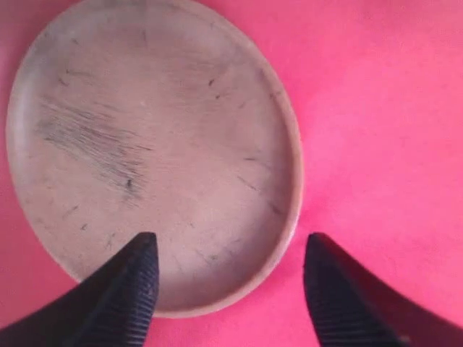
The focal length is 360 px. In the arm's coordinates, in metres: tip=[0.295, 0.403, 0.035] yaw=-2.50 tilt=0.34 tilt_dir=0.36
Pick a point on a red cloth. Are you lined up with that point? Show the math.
Red cloth: pixel (369, 69)
Going straight down, the gripper lands at: (263, 211)
Offset right in the picture ≈ 0.038 m
Offset up in the picture ≈ 0.063 m
Picture right, in the arm's axes = (cos(yaw), sin(yaw)) = (cos(-2.50), sin(-2.50)) = (-0.801, -0.598)
Picture up, in the arm's axes = (-sin(yaw), cos(yaw)) = (0.598, -0.801)
Move = offset right × picture right + offset up × picture up = 0.038 × (-0.801, -0.598) + 0.063 × (0.598, -0.801) = (0.007, -0.073) m
Goal = tip + move = (0.295, 0.403) + (0.007, -0.073) = (0.302, 0.330) m
Length of the move = √(0.007² + (-0.073)²) = 0.073 m
Lined up (within 0.02 m)? 0.073 ≥ 0.02, so no
